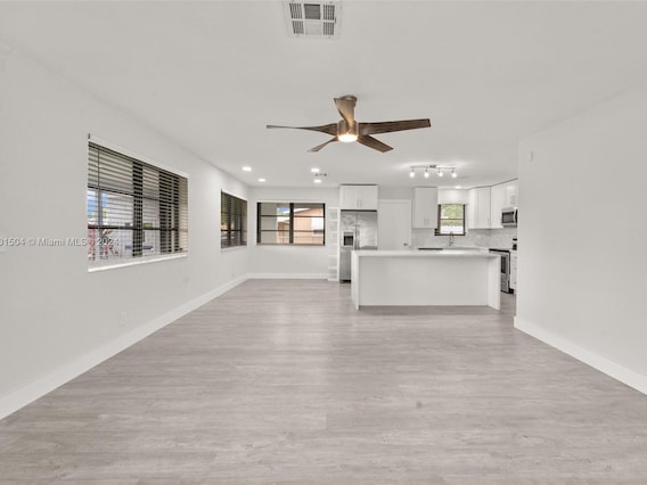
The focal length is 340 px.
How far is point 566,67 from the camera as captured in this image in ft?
7.65

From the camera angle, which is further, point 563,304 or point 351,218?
point 351,218

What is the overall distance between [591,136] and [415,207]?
5143mm

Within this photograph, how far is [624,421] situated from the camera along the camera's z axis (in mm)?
2058

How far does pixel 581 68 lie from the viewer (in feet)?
7.68

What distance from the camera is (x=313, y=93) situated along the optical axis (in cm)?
287

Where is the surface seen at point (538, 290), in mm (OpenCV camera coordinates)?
(2487, 559, 3799)

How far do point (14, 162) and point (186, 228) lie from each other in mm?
2609

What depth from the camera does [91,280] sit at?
3034 millimetres

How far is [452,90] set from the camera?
277 cm

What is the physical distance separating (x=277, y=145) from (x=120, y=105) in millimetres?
1830

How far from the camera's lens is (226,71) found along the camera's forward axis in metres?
2.51

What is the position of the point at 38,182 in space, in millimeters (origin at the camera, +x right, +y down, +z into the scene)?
(-2049, -432, 2521)

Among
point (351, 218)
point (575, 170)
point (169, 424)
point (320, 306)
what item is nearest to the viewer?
point (169, 424)

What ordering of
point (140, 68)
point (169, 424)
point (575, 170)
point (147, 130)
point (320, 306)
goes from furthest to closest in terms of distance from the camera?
point (320, 306) > point (147, 130) > point (575, 170) > point (140, 68) > point (169, 424)

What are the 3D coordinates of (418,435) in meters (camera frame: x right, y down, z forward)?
(0.56, 1.13, 1.95)

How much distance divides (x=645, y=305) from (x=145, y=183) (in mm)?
4885

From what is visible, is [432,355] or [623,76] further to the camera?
[432,355]

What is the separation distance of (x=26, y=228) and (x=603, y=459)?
3.80 m

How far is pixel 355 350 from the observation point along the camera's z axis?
3.41 m

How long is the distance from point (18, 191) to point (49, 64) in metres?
0.96

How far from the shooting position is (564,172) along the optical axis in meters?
3.36

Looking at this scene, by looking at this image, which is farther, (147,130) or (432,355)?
(147,130)
